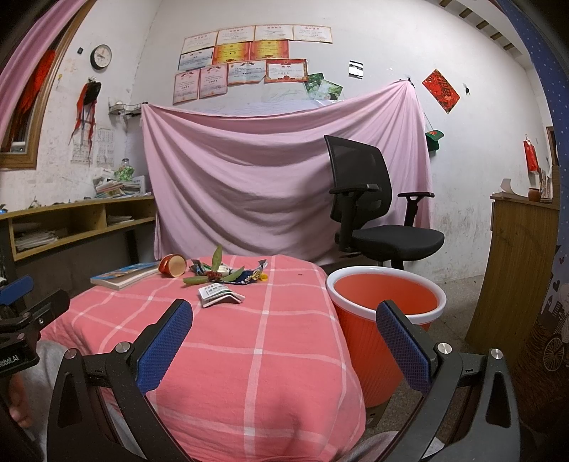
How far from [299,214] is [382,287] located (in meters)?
0.794

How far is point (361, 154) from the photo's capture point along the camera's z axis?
1.103 m

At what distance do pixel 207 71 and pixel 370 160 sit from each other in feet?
4.115

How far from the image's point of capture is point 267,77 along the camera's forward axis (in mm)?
1153

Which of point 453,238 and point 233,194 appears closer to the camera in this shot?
point 233,194

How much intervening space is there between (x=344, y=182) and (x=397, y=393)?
0.936m

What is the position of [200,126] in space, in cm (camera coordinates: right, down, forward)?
(-50.3, -68.2, 115.1)

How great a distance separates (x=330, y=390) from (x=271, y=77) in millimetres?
1555

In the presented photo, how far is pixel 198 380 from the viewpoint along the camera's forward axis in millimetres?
172

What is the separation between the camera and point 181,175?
3.868 feet

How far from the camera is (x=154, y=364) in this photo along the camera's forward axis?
63 millimetres

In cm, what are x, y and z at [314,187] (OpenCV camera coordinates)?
(18.7, -28.8, 122.0)

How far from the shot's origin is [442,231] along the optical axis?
1.318 metres

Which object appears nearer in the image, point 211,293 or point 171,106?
point 211,293

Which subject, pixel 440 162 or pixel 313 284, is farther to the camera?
pixel 440 162

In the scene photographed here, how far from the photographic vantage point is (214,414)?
0.136 metres

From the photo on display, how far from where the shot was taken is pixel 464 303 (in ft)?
3.470

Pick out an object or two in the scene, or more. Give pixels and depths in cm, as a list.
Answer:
- orange bin [368,349]: 34.3 cm
